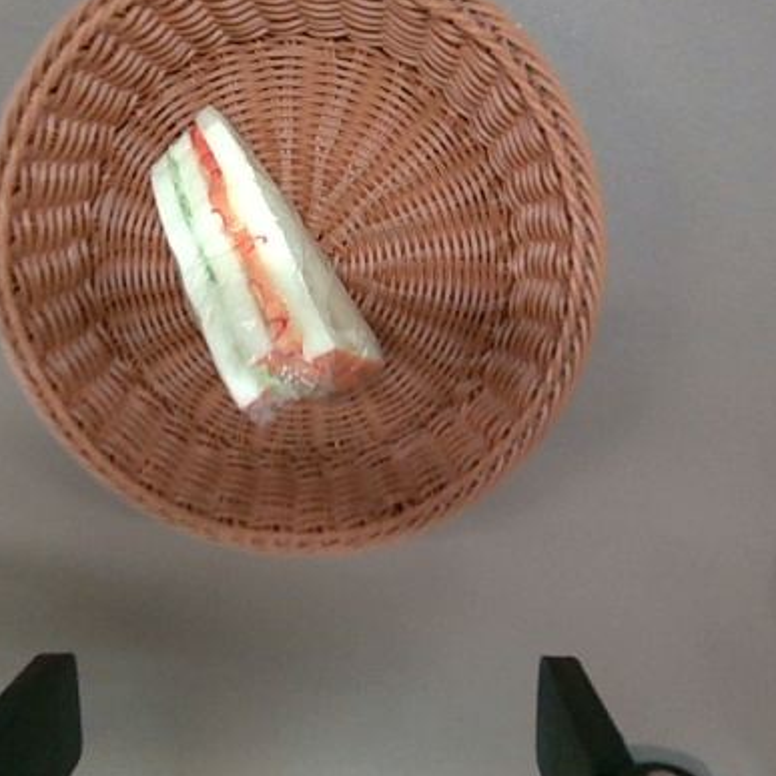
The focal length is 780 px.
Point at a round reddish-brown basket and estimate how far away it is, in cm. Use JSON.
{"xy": [490, 385], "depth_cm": 41.1}
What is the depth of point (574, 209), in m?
0.35
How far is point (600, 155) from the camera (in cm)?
39.9
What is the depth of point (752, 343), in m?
0.43
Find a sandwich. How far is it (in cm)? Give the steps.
Location: (255, 267)
Edges: (189, 304), (305, 232)
Size in pixels = √((305 − 189)² + (304 − 232)²) = 137 px
Actual size ≈ 5.8 cm
Distance from the camera = focal length × actual size / size in pixels = 780 × 5.8 / 137 = 33.0 cm
